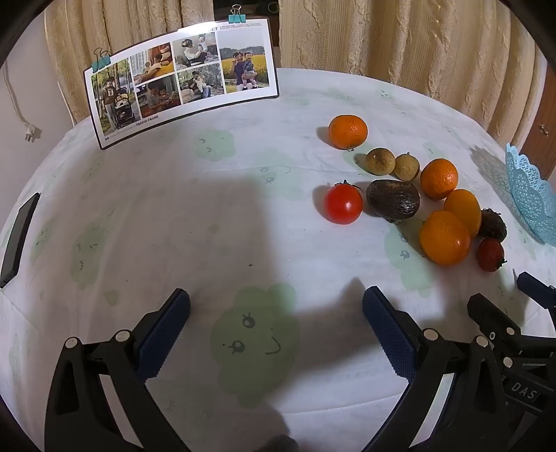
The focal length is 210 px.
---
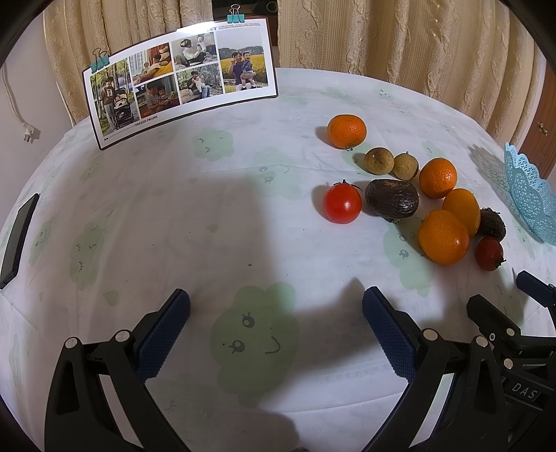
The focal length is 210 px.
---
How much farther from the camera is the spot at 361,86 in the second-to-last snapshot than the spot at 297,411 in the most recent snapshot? 9.8 inches
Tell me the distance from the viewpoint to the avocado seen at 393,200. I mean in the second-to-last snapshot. approximately 5.0 inches
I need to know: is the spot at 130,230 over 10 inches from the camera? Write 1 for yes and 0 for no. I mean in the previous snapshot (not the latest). 0
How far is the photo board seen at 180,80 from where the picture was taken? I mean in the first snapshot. approximately 8.9 inches
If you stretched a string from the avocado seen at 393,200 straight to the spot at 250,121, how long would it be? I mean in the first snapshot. approximately 7.5 inches
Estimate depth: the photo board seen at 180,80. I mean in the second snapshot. approximately 8.9 inches
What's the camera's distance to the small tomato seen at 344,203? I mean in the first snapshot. approximately 5.1 inches
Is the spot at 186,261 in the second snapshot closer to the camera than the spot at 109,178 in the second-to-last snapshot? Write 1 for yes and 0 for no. 1
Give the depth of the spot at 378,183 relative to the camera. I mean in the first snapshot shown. approximately 5.5 inches
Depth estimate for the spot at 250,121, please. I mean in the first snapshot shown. approximately 9.2 inches
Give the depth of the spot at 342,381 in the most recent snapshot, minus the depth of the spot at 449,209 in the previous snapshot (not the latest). -1.7 inches
